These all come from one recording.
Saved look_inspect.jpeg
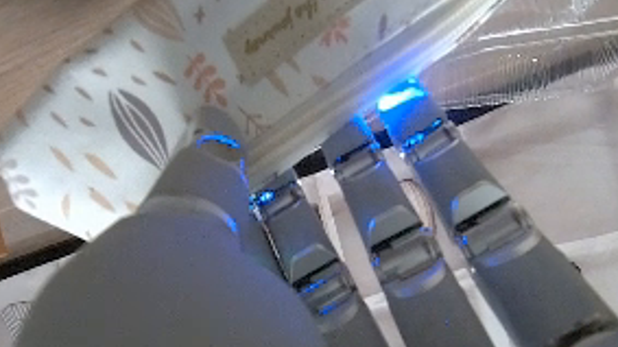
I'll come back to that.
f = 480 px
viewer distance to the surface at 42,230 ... 635 mm
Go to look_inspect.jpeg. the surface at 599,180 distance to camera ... 632 mm
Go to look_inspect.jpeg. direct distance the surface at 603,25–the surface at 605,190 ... 405 mm
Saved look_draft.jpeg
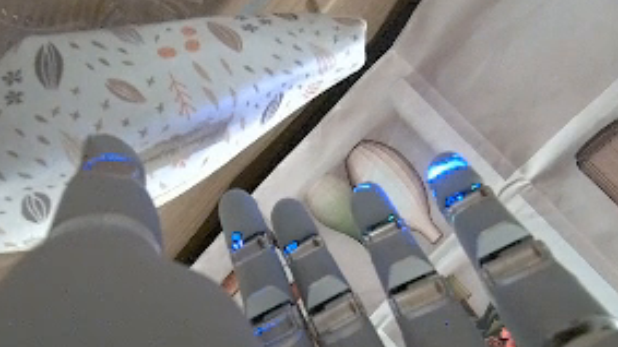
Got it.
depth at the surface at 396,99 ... 541 mm
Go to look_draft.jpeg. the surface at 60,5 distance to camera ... 215 mm
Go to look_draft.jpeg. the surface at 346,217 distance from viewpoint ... 527 mm
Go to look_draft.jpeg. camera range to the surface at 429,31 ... 531 mm
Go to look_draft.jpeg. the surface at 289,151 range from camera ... 549 mm
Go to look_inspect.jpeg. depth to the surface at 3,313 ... 785 mm
